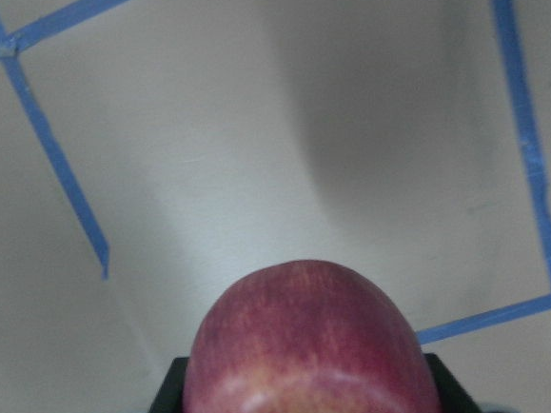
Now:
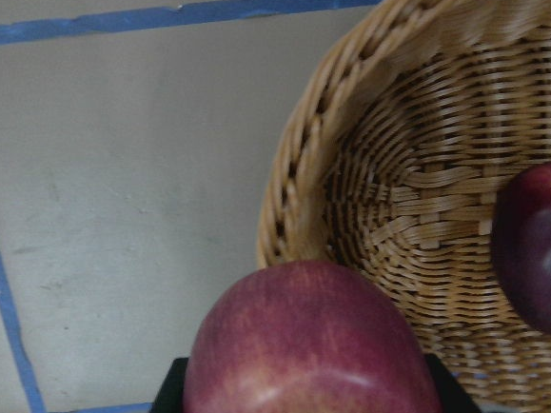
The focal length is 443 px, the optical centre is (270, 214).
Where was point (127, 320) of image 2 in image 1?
out of view
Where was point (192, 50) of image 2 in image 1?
out of view
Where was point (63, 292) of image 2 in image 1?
out of view
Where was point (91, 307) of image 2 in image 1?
out of view
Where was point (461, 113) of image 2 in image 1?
out of view
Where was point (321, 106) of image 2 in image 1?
out of view
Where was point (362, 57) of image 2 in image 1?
out of view
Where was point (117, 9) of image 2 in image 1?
out of view
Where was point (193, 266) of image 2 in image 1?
out of view
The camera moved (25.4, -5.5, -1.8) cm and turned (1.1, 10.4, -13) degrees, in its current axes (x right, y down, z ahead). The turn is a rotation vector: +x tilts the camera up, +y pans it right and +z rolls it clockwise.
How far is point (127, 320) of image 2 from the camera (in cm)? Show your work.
Same point in image 1: out of view, so can't triangulate
Depth by eye ≈ 27.4 cm
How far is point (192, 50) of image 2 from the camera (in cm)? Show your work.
Same point in image 1: out of view, so can't triangulate
Depth by eye ≈ 23.2 cm
